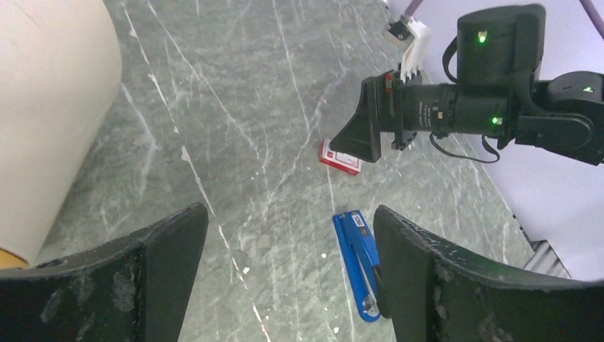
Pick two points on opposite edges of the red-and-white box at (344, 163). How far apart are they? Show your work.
True size ≈ 7.5 cm
Opposite edges: (320, 147), (358, 172)
Size in the image = √((358 - 320)² + (172 - 147)²) = 45 px
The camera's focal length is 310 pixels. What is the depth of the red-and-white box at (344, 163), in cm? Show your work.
Depth = focal length × true size / size in the image = 310 × 7.5 / 45 = 51.7 cm
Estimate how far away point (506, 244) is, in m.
0.626
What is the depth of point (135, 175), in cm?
35.8
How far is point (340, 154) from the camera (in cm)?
49.8
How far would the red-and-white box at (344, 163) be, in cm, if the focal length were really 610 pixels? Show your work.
Depth = focal length × true size / size in the image = 610 × 7.5 / 45 = 101.7 cm
